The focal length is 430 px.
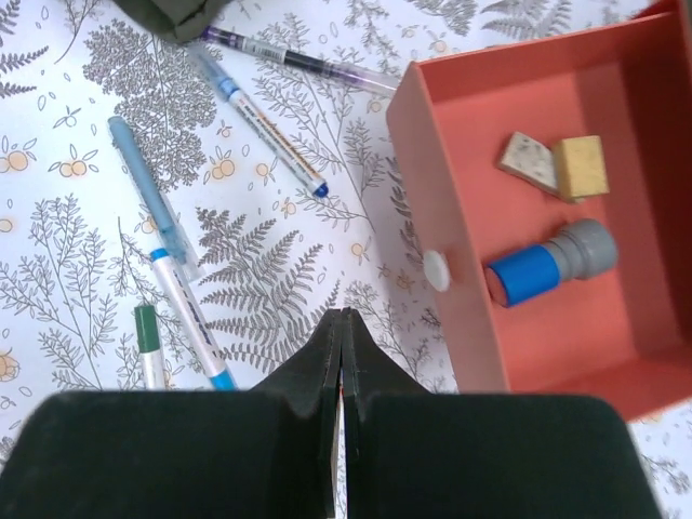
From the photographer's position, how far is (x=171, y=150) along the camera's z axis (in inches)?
11.43

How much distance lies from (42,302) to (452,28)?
354 millimetres

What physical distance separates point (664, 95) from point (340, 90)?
7.89 inches

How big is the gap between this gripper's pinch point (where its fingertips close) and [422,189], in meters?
0.093

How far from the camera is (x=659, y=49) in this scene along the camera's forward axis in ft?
0.731

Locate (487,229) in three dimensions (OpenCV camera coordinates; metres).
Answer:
(0.082, -0.020, 0.248)

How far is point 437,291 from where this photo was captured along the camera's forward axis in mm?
229

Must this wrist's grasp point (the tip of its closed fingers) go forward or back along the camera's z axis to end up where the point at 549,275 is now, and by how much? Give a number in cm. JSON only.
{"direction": "forward", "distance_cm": 7.6}

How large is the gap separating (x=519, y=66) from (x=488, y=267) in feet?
0.354

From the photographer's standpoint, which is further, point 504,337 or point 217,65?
point 217,65

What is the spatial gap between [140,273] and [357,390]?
25.1cm

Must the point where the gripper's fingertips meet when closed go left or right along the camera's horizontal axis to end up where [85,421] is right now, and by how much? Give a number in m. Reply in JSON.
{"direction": "left", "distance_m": 0.019}

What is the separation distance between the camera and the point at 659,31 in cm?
21.0

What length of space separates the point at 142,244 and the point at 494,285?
0.746ft

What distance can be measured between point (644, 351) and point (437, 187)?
180mm

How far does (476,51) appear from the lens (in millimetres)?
193

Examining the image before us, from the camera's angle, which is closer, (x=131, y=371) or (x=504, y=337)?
(x=504, y=337)

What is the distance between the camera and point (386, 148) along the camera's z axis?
12.48 inches

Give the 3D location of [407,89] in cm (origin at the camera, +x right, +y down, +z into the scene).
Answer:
(2.8, -8.1, 19.5)

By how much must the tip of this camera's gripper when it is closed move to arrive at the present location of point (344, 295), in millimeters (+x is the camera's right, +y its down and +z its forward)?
(0, 4, 160)

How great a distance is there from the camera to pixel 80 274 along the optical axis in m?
0.279

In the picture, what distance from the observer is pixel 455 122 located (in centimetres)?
24.7

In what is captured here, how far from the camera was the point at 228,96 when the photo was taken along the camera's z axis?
289 mm

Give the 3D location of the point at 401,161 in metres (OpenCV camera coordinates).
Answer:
(0.030, -0.055, 0.227)
